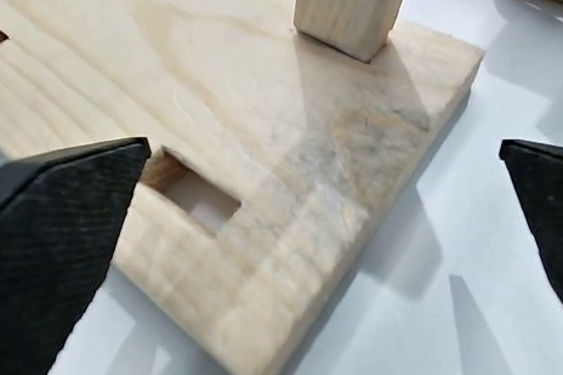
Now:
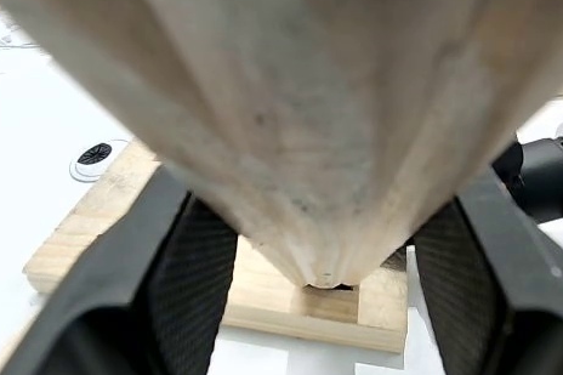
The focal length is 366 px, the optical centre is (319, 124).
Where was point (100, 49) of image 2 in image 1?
out of view
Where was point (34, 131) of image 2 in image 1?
out of view
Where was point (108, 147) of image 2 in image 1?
out of view
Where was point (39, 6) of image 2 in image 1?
out of view
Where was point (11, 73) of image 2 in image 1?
out of view
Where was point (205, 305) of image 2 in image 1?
on the gripper
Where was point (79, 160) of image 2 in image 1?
out of view
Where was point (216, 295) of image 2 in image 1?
on the gripper
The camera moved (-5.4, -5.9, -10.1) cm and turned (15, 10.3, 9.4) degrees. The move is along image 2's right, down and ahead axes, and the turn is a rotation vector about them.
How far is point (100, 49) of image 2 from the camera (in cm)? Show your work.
In image 1: out of view, so can't triangulate
Estimated depth ≈ 4.7 cm
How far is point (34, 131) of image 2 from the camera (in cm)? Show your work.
In image 1: out of view, so can't triangulate
Estimated depth ≈ 38.1 cm
